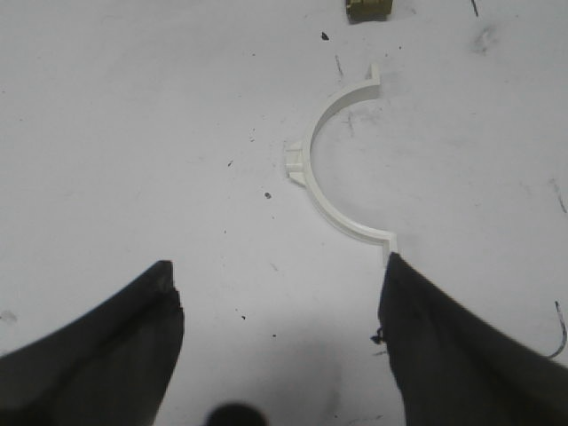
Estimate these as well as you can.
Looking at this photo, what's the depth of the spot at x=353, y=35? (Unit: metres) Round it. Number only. 0.36
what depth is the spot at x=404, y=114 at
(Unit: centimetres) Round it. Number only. 33
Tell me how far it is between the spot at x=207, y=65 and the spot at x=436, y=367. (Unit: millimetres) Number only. 313
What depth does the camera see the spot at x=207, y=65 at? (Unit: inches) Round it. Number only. 14
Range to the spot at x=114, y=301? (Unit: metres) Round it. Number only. 0.09
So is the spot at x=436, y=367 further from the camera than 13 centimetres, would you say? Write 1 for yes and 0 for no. 0
